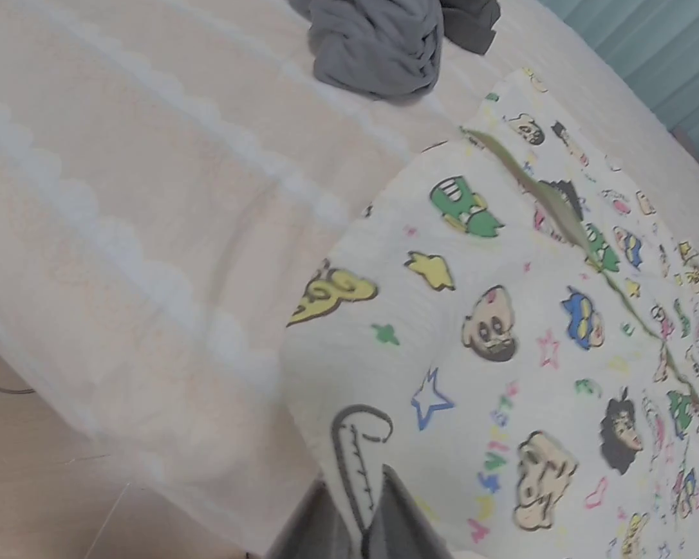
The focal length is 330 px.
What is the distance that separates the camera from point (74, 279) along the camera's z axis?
112 millimetres

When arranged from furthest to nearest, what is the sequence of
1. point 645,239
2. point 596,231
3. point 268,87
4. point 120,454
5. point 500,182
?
point 645,239 > point 596,231 > point 500,182 > point 268,87 > point 120,454

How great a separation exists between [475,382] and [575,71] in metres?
0.72

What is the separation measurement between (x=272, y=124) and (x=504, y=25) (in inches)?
21.32

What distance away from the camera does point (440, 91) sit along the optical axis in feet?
0.83

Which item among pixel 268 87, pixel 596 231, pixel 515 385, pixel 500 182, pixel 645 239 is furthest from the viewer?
pixel 645 239

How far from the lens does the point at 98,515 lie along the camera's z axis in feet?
1.15

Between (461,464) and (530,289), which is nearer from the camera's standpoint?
(461,464)

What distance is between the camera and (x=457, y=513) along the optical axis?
0.375ft

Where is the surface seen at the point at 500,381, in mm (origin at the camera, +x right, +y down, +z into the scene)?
(76, 51, 155)

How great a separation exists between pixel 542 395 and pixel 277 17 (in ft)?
1.06

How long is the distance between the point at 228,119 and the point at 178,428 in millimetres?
150

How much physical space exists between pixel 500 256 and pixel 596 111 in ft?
1.67

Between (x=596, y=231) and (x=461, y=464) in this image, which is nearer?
(x=461, y=464)

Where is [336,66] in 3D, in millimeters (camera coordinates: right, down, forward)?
(-9, -137, 193)

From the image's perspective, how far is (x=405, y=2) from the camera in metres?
0.17

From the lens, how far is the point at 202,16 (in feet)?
0.64

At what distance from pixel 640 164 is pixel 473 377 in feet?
1.93

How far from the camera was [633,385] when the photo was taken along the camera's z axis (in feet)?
0.62

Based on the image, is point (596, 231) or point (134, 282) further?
point (596, 231)

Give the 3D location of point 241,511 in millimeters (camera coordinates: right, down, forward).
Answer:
(-46, 97, 118)

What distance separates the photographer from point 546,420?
155 mm

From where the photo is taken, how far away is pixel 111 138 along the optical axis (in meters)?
0.13
